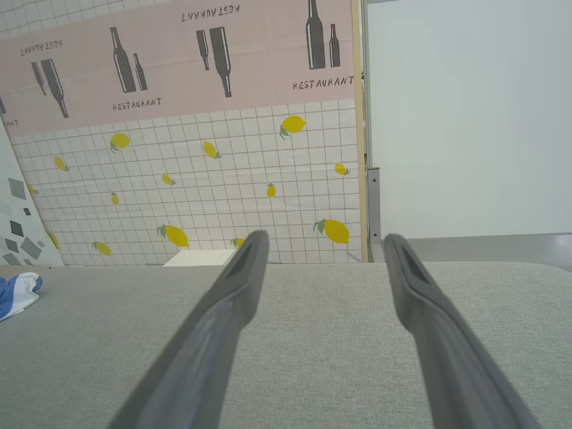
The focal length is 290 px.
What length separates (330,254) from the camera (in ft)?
3.292

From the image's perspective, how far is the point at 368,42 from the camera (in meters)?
0.880

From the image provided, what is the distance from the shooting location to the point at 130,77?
93.9 centimetres

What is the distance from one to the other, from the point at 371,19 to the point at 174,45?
1.923 ft

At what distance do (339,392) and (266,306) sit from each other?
0.156m

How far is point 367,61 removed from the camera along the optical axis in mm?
897

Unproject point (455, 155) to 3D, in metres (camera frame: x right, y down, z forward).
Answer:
(0.571, -0.198, 0.941)

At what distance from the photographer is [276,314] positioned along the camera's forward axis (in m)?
0.372

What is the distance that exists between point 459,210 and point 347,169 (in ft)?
1.524

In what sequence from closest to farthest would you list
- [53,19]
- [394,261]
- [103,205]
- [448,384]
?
1. [448,384]
2. [394,261]
3. [53,19]
4. [103,205]

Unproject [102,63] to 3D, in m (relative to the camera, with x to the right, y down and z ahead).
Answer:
(-0.560, -0.464, 0.940)

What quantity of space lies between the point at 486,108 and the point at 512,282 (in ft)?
2.417

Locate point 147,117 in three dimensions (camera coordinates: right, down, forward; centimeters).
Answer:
(-43.7, -30.9, 97.6)

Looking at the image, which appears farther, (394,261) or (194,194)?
(194,194)

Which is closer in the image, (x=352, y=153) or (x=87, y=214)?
(x=352, y=153)

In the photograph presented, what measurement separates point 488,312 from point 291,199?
702 mm

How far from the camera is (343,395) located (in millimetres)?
254

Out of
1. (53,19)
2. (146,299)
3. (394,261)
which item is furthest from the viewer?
(53,19)

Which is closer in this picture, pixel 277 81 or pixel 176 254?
pixel 277 81

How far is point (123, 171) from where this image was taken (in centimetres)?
107.0

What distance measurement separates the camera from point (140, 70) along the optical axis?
3.031ft

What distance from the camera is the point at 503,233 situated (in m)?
1.005

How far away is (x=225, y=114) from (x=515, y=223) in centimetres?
105.8
